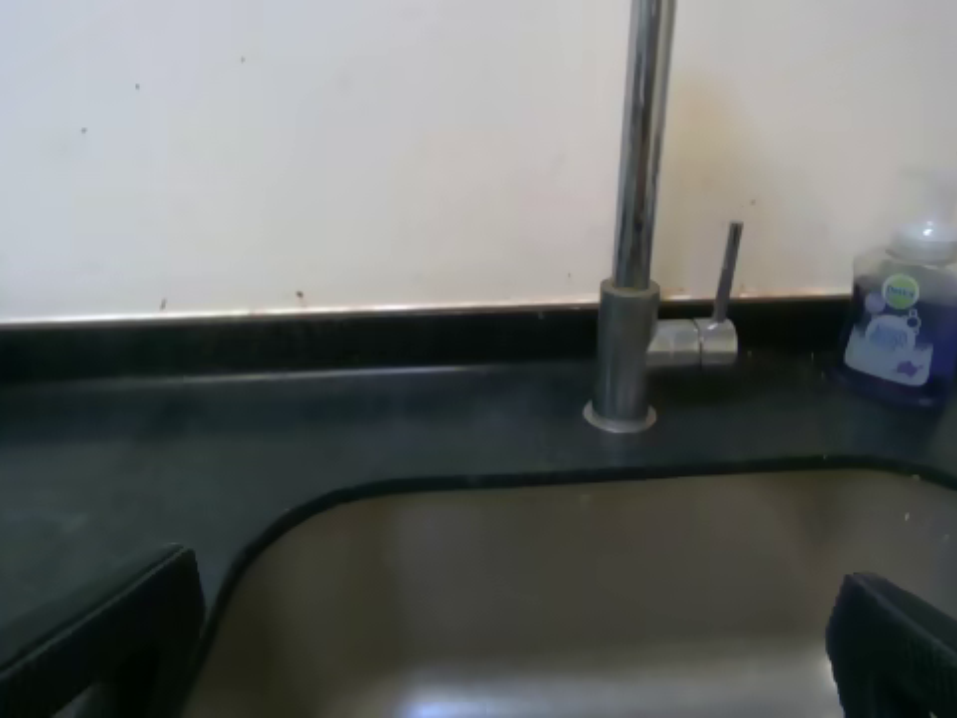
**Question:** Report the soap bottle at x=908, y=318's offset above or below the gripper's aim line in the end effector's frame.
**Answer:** down by 4 inches

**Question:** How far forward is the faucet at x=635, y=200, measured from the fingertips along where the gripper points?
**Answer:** 12 inches

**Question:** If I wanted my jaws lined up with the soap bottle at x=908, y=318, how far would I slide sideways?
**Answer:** right by 10 inches

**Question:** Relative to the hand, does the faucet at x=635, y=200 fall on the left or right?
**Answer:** right

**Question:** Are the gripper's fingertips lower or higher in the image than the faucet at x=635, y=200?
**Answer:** lower

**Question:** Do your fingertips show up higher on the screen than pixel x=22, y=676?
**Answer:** yes

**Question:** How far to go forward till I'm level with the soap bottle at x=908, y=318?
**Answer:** 14 inches

